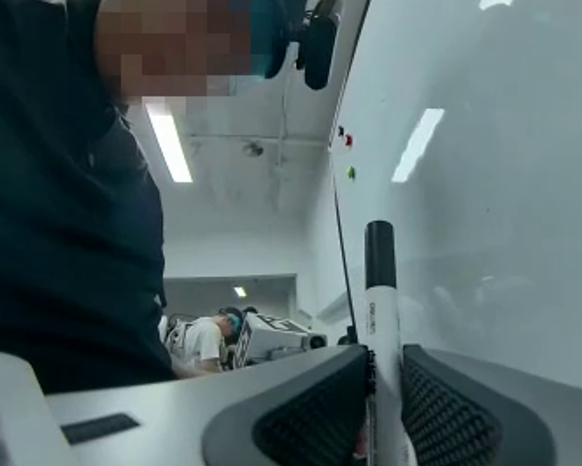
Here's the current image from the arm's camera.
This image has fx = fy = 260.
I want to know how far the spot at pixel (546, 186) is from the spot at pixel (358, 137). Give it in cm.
Looks like 56.9 centimetres.
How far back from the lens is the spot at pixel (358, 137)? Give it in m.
Maybe 0.672 metres.
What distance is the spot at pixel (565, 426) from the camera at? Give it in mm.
Approximately 31 millimetres.
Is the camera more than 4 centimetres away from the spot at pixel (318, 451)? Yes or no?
Yes.
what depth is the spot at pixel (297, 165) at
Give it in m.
Roughly 3.160 metres from the viewpoint.
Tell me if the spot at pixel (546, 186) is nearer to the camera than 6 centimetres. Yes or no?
No.
